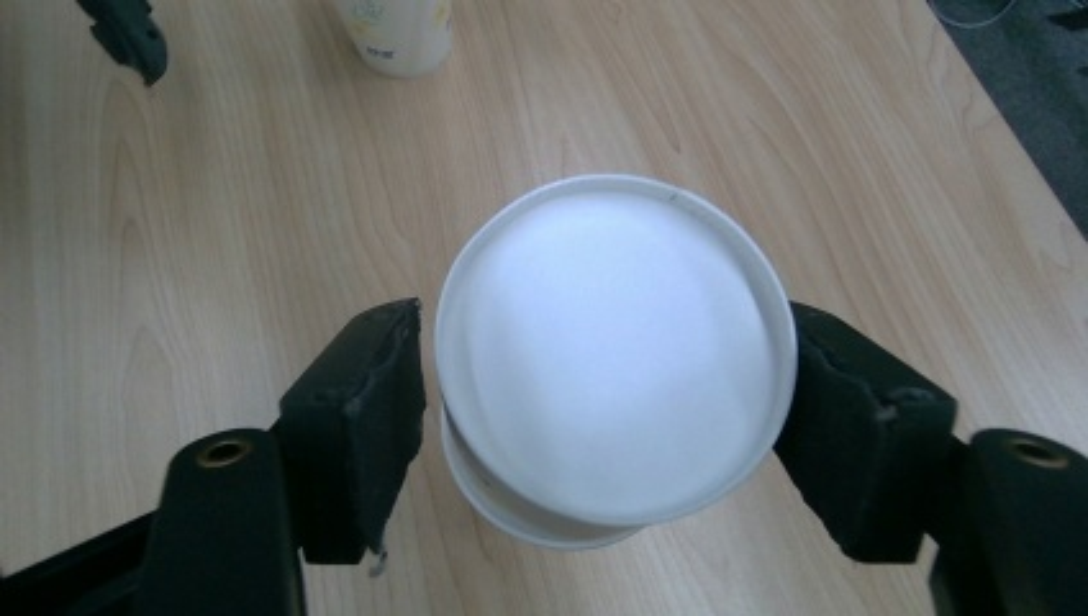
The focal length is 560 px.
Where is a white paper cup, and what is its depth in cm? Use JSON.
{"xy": [617, 342], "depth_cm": 8.6}
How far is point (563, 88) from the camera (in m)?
0.31
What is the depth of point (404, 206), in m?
0.29
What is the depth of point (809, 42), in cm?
32.7
